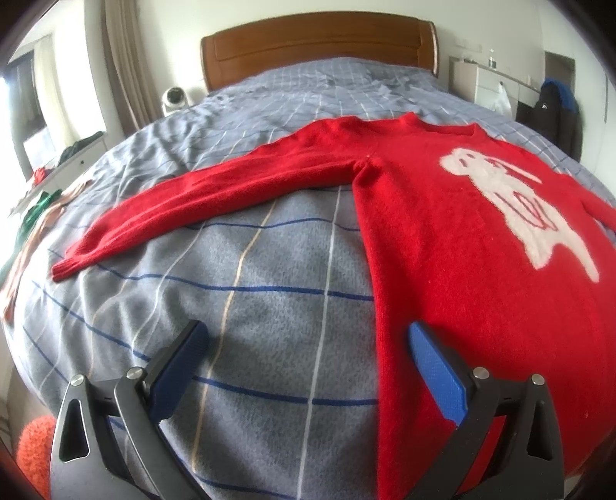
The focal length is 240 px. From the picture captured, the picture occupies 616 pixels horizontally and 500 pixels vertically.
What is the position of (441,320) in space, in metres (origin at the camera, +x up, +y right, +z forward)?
(-0.031, 0.064, 0.097)

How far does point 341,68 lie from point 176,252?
4.684 feet

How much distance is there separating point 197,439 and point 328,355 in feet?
0.243

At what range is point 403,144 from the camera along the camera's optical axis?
0.233 m

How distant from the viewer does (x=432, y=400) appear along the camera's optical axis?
75 millimetres

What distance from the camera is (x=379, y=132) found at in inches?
10.54

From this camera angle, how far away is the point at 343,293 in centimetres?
11.3

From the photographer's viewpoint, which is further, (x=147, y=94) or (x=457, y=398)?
(x=147, y=94)

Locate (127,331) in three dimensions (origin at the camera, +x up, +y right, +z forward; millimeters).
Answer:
(-46, -107, 107)

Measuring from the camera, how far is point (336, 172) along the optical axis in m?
0.186

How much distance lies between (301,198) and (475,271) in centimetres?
12.8

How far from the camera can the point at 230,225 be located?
0.526ft

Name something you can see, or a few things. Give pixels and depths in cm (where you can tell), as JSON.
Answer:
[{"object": "grey checked bedspread", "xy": [250, 307], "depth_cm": 11.4}, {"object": "white cabinet", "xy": [492, 89]}, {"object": "dark bag", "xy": [554, 111]}, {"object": "wooden headboard", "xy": [319, 42]}, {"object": "red sweater", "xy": [442, 238], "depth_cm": 12.8}]

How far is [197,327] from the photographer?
9.6cm

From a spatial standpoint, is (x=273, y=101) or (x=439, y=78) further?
(x=439, y=78)

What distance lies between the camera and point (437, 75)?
3.985 feet

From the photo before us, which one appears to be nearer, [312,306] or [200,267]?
[312,306]

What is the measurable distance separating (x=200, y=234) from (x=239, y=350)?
95mm
